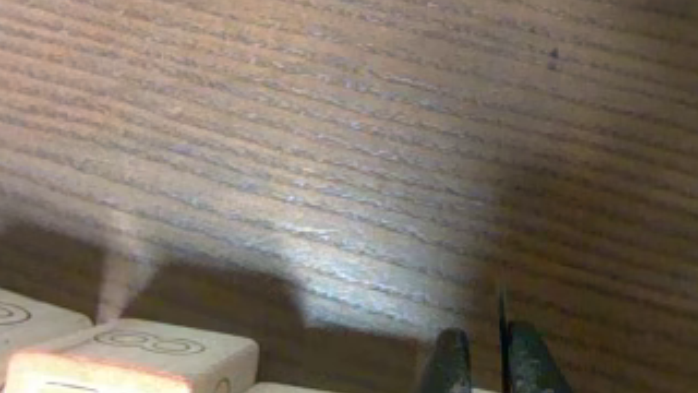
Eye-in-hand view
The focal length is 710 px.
In this picture, how far from the camera is the spot at column 681, row 263? Report lengths in cm. Roughly is fine. Leave out the unit.
13
Is the camera more than 30cm away from the spot at column 107, row 186?
no
Depth-wise, how much farther is the spot at column 97, row 195 than the spot at column 675, row 121? Report lengths in cm. Roughly is fine. Leave out the unit.
3
